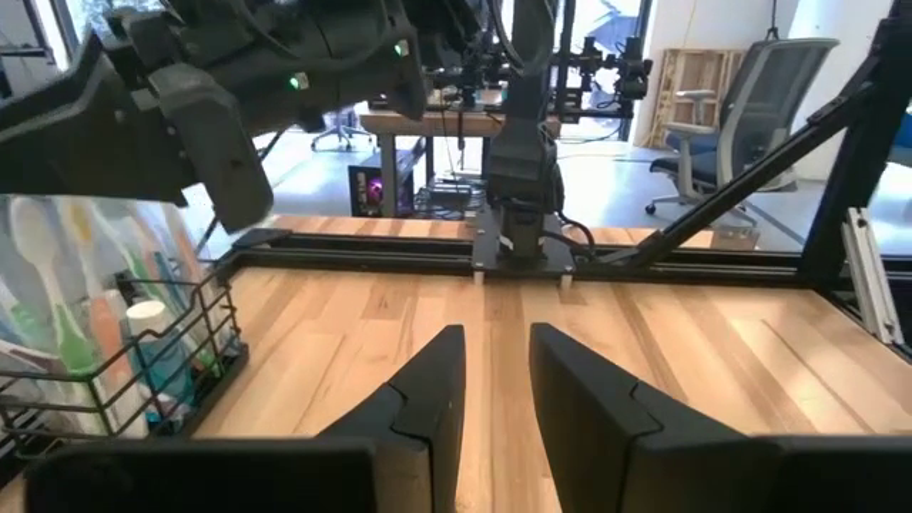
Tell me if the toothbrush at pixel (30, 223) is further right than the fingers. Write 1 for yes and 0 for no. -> 0
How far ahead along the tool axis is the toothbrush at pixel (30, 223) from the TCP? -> 130 mm
